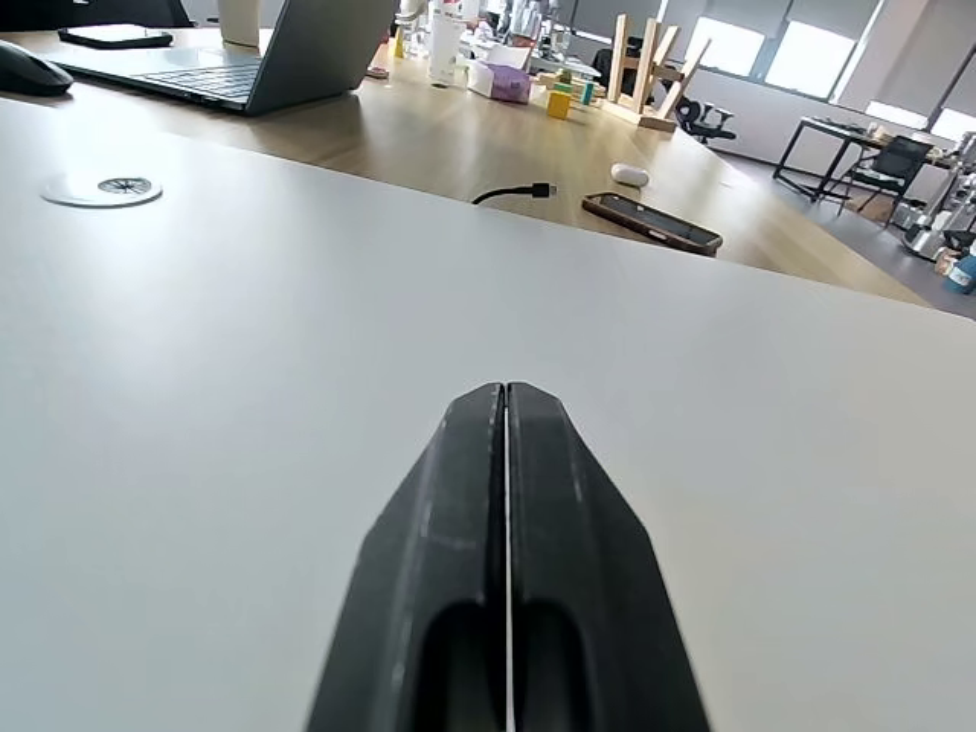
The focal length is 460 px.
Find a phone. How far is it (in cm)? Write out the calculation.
Position in the image: (659, 224)
Edges: (586, 197), (717, 251)
Apparent span = sqrt((717 - 586)^2 + (251 - 197)^2) = 142 px
Actual span ≈ 16.1 cm
Distance from the camera = focal length * actual span / apparent span = 460 * 16.1 / 142 = 52.2 cm
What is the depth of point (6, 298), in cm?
19.7
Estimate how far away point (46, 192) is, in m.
0.271
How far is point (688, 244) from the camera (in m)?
0.499
